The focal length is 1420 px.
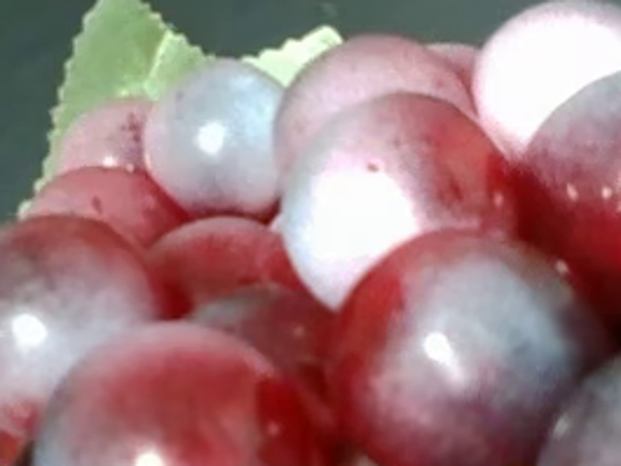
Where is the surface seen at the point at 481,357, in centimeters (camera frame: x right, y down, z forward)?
(1.1, 0.8, 9.8)

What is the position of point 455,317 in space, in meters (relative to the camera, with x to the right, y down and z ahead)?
(0.010, 0.006, 0.099)

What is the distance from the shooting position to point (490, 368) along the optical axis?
0.321 feet

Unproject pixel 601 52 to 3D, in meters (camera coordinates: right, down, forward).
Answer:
(0.024, -0.015, 0.123)

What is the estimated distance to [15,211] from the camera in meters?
0.42

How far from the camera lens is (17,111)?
1.407 feet

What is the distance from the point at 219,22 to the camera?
1.457 feet

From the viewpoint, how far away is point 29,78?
431mm

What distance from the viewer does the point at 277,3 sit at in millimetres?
448

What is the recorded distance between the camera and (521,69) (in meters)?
0.12

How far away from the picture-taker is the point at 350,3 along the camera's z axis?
451 mm

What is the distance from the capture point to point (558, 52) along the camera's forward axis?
0.406 ft
